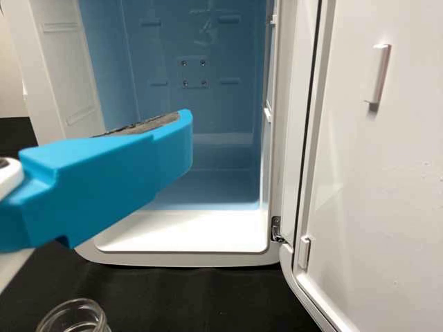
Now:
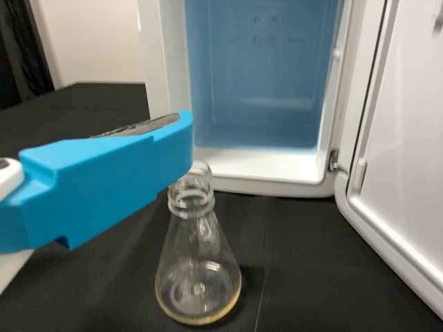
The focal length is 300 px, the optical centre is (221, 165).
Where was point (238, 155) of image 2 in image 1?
[172, 216]
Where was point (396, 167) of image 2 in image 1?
[342, 254]
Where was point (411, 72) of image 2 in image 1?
[349, 148]
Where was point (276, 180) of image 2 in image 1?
[215, 251]
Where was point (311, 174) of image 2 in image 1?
[254, 239]
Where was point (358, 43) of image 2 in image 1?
[290, 105]
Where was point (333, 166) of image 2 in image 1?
[276, 235]
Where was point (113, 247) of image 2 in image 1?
out of view
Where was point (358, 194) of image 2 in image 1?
[305, 272]
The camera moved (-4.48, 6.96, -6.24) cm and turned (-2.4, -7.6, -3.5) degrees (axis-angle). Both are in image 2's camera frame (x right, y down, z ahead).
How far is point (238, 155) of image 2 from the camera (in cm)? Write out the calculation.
In image 1: (172, 216)
Lens distortion: small
Corrected for the turn = (172, 216) rotated by (2.4, 7.6, 3.5) degrees = (210, 201)
Shift in y = 201 - 155 = 46 px
Pixels from centre = 201 - 165 = 36 px
Depth = (focal length * move down - pixels from centre * move ahead) / shift = (300 * 6.96 - 36 * (-6.24)) / 46 = (2088 - (-224.64)) / 46 = 2312.64 / 46 = 50.3 cm
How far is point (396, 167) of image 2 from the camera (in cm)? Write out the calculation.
In image 1: (342, 254)
Lens distortion: small
Corrected for the turn = (342, 254) rotated by (2.4, 7.6, 3.5) degrees = (384, 255)
Shift in y = 255 - 167 = 88 px
Pixels from centre = 255 - 165 = 90 px
Depth = (focal length * move down - pixels from centre * move ahead) / shift = (300 * 6.96 - 90 * (-6.24)) / 88 = (2088 - (-561.6)) / 88 = 2649.6 / 88 = 30.1 cm
